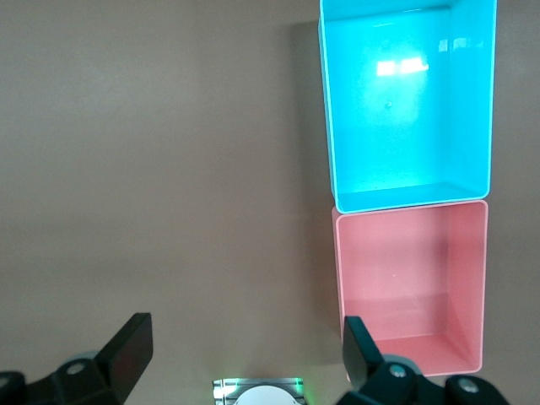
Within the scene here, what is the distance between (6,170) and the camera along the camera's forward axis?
1.988 feet

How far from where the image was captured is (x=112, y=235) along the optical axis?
632 millimetres

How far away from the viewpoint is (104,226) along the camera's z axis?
2.060 feet

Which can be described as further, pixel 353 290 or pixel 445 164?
pixel 353 290

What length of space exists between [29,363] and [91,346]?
14.6cm

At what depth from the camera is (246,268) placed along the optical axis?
0.643 meters

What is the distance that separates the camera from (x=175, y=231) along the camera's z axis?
62.8 centimetres

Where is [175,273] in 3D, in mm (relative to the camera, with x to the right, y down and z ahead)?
(-193, 139, 648)

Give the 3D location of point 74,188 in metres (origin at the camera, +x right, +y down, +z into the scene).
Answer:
(-0.373, -0.029, 0.612)

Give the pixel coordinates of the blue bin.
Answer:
[326,127]

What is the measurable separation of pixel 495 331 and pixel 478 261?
230 millimetres

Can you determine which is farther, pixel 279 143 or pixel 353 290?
pixel 353 290

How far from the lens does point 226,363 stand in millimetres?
693

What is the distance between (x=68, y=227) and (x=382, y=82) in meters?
0.643

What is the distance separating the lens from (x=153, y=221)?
62.4cm

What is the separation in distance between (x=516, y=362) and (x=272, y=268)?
0.553 m

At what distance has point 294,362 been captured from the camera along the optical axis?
69.0cm
